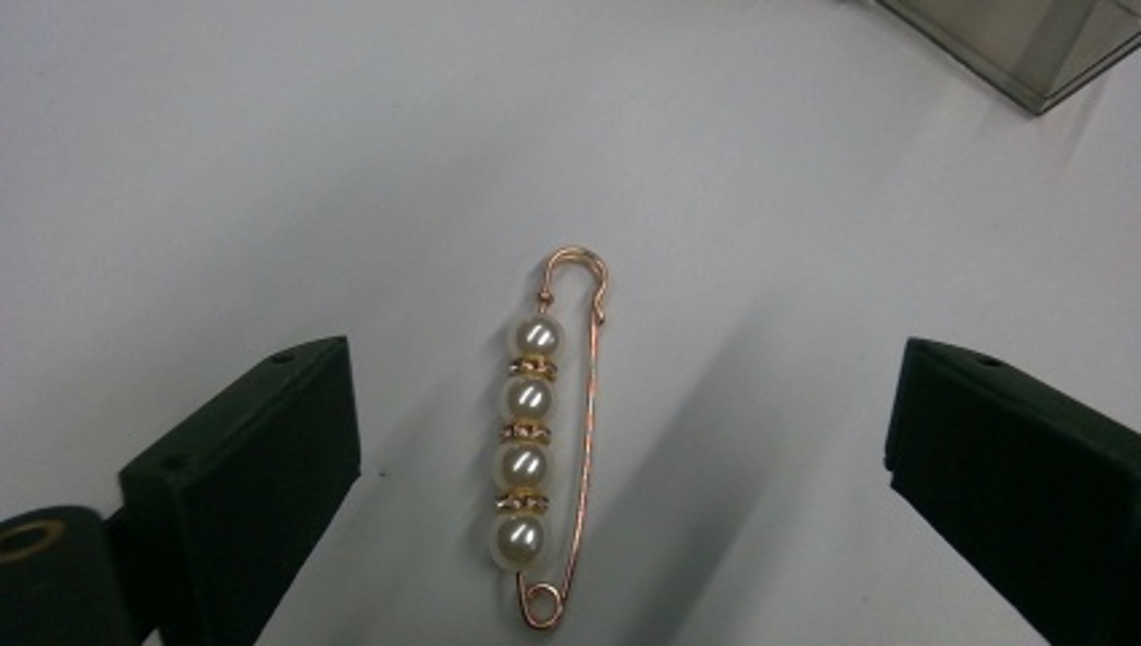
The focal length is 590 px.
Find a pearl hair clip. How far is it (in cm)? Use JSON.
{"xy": [520, 531], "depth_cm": 11.3}
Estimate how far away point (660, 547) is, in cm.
11.9
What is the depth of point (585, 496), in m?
0.121
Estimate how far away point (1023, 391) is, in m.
0.073
